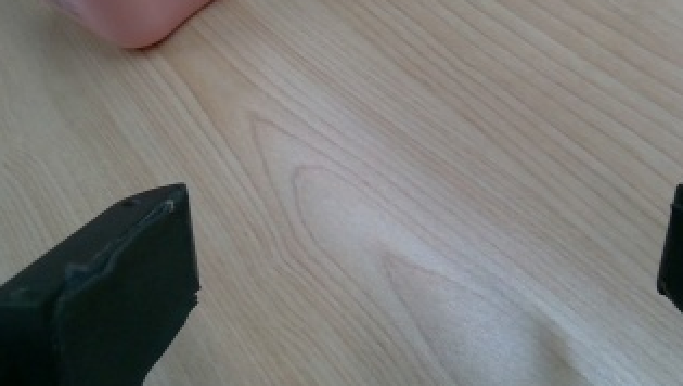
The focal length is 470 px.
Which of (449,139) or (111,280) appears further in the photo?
(449,139)

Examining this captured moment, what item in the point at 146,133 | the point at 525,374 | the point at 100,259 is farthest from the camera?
the point at 146,133

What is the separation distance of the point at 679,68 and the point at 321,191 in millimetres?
142

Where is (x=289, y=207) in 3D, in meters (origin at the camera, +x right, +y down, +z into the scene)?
(-0.016, 0.004, 0.155)

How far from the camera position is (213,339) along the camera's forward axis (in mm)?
138

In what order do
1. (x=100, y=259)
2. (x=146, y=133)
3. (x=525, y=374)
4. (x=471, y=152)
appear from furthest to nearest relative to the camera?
(x=146, y=133) > (x=471, y=152) > (x=525, y=374) > (x=100, y=259)

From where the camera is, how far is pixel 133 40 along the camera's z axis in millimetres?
187

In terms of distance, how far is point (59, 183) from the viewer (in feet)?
0.561

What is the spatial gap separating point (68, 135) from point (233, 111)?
0.199ft

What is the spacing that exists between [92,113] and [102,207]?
0.043 meters

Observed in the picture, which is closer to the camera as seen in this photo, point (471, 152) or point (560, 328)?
point (560, 328)

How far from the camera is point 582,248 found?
5.38 inches

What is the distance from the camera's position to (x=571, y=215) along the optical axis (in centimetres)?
14.2

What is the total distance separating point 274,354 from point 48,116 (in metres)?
0.129

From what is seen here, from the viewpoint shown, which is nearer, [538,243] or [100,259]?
[100,259]

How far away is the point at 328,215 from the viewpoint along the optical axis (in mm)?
152

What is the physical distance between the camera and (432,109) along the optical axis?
0.167 meters

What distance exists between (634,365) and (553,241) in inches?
1.52

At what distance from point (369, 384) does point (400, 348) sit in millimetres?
12

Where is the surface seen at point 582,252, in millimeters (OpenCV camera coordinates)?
(72, 18, 136)

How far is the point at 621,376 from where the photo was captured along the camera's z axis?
12.0cm

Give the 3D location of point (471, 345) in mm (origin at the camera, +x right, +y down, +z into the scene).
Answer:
(36, 42, 128)

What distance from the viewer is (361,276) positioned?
0.141 meters
